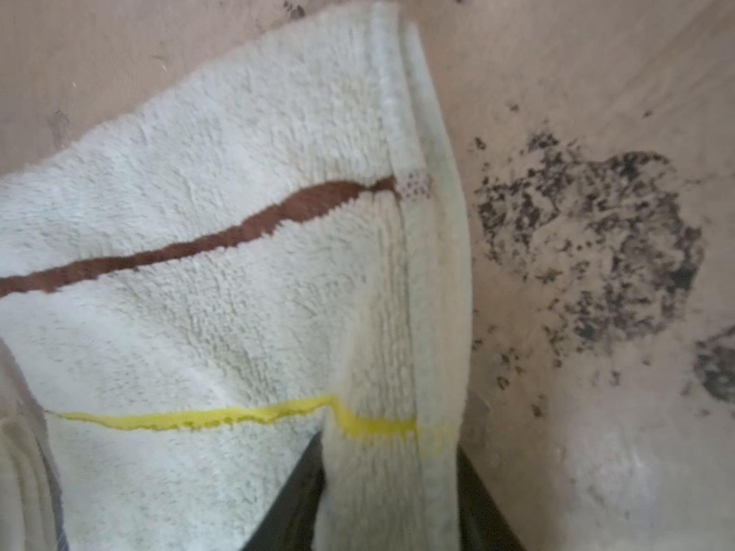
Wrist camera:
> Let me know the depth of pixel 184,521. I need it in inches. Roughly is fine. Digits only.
4
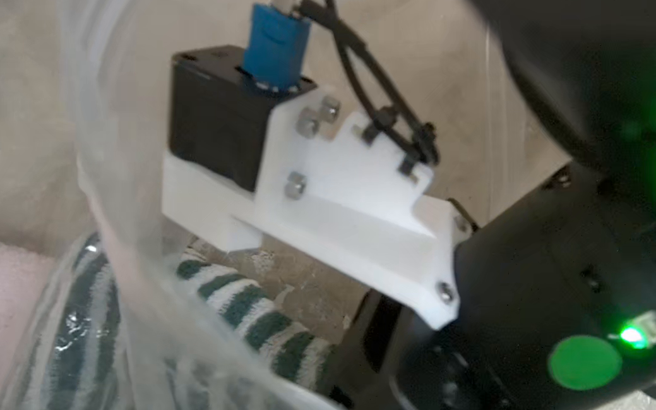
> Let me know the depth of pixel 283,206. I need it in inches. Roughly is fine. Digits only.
4
